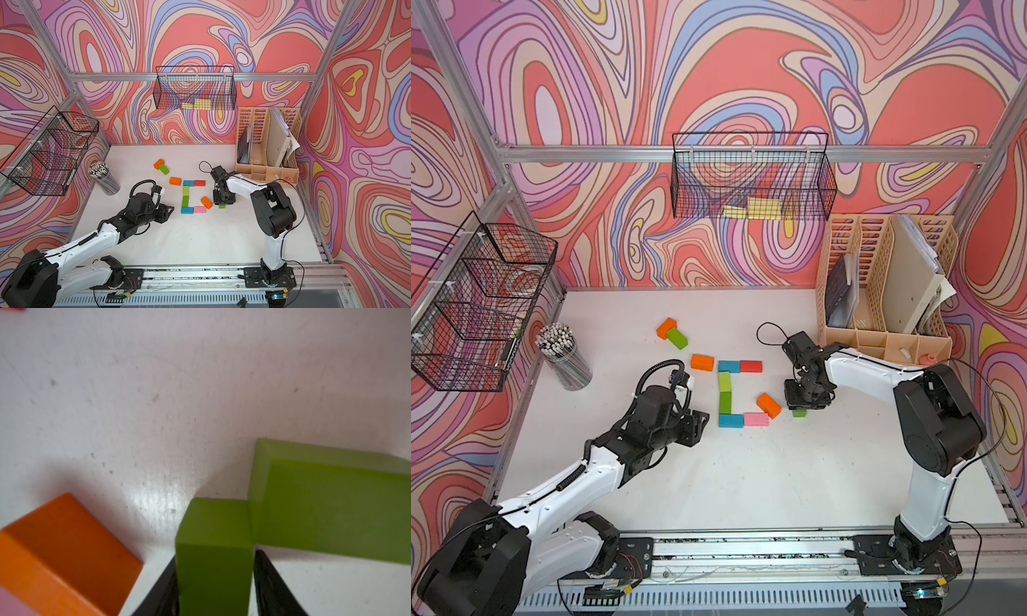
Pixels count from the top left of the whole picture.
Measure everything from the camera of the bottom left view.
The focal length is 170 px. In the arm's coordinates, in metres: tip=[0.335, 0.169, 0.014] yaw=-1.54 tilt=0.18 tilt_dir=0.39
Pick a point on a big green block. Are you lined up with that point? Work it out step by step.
Big green block: at (357, 505)
Spot straight below the gripper: (223, 552)
Gap right in the image: about 0.044 m
Gap up in the image: about 0.049 m
Image right, in the arm's axes = (cos(yaw), sin(yaw)) = (cos(-1.54), sin(-1.54)) = (0.031, -1.000)
Image up, in the arm's axes = (-sin(yaw), cos(yaw)) = (1.000, 0.031)
Move = gap right * image right + gap up * image up = 0.044 * (0.031, -1.000) + 0.049 * (1.000, 0.031) = (0.050, -0.042) m
New position = tip + move = (0.335, 0.169) + (0.050, -0.042) = (0.385, 0.127) m
Distance to move = sqrt(0.050^2 + (-0.042)^2) = 0.065 m
Lined up (within 0.02 m)? 0.065 >= 0.02, so no
